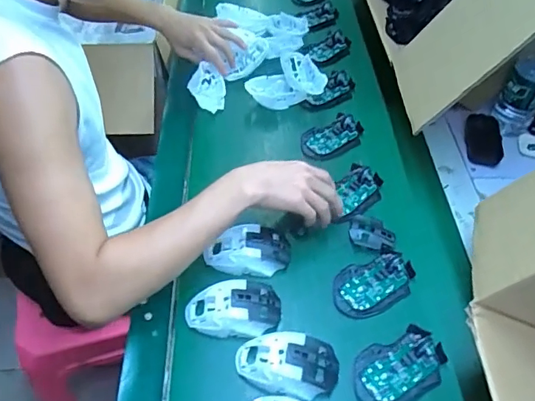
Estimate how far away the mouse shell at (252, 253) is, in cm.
66.3
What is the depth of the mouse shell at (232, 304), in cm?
60.5
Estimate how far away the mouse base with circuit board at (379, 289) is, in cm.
64.2
